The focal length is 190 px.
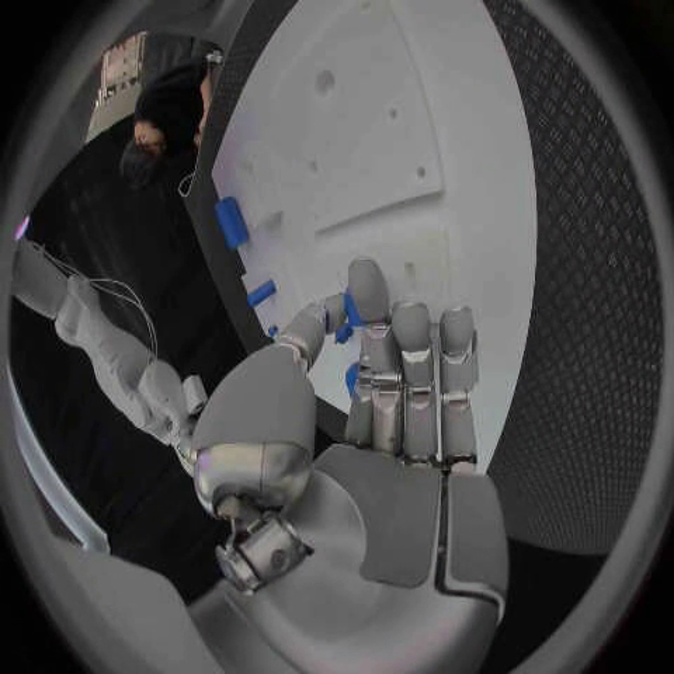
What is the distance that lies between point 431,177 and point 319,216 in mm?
90

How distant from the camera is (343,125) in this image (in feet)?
0.306

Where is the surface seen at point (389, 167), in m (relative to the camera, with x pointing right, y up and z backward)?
(0.029, 0.079, -0.091)

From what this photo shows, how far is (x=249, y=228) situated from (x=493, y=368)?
30.3cm

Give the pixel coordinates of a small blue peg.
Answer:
(341, 330)

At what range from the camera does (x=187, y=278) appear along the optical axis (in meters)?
0.506

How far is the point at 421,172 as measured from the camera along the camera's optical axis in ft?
0.269

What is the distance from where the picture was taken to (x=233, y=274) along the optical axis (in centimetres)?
37.3

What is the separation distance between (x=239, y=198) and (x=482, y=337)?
301 mm

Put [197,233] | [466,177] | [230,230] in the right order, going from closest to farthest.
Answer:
[466,177], [230,230], [197,233]

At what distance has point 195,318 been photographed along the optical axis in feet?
1.761

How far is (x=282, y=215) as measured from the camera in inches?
7.01

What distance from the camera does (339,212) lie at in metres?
0.129

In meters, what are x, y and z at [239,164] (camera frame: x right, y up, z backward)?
(-0.110, 0.152, -0.158)

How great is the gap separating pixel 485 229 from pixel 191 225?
716mm

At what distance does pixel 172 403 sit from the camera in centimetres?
25.0

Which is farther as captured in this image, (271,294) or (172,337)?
(172,337)
